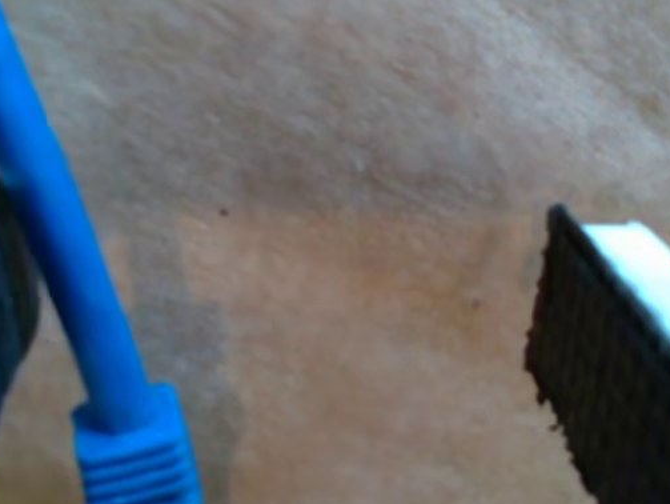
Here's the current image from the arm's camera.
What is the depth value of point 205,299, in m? 0.104 m.
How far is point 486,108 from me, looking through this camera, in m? 0.100 m.
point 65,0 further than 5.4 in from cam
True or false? False.
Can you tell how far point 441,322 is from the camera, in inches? 4.3 in.
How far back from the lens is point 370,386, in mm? 111 mm.
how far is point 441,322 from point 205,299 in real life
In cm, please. 3.1 cm.
